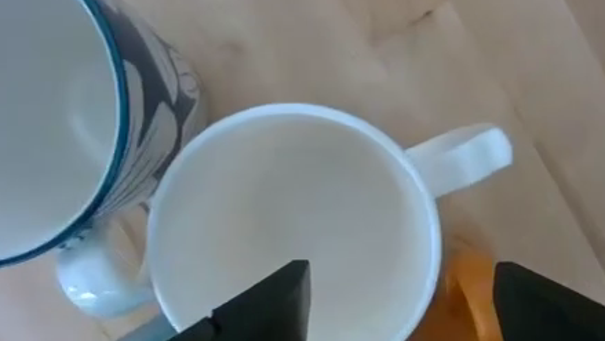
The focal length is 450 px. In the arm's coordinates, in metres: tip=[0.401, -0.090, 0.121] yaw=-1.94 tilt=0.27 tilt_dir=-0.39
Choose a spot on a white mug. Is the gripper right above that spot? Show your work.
White mug: at (294, 185)
Where the gripper would land: (396, 256)
Offset right in the image ≈ -0.032 m
Offset up in the image ≈ 0.022 m
Image right, in the arm's axes = (cos(yaw), sin(yaw)) = (cos(-1.94), sin(-1.94)) = (-0.361, -0.933)
Image up, in the arm's axes = (-sin(yaw), cos(yaw)) = (0.933, -0.361)
Move = offset right · image right + offset up · image up = -0.032 · (-0.361, -0.933) + 0.022 · (0.933, -0.361) = (0.032, 0.022) m
Goal = tip + move = (0.401, -0.090) + (0.032, 0.022) = (0.433, -0.068) m
Distance to move = √(0.032² + 0.022²) = 0.039 m
Lined up (within 0.02 m)? 0.039 ≥ 0.02, so no
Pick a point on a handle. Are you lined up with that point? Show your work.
Handle: at (467, 153)
Where the gripper would land: (396, 256)
Offset right in the image ≈ 0.022 m
Offset up in the image ≈ 0.031 m
Image right, in the arm's axes = (cos(yaw), sin(yaw)) = (cos(-1.94), sin(-1.94)) = (-0.361, -0.933)
Image up, in the arm's axes = (-sin(yaw), cos(yaw)) = (0.933, -0.361)
Move = offset right · image right + offset up · image up = 0.022 · (-0.361, -0.933) + 0.031 · (0.933, -0.361) = (0.021, -0.032) m
Goal = tip + move = (0.401, -0.090) + (0.021, -0.032) = (0.422, -0.122) m
Distance to move = √(0.021² + (-0.032)²) = 0.038 m
Lined up (within 0.02 m)? 0.038 ≥ 0.02, so no
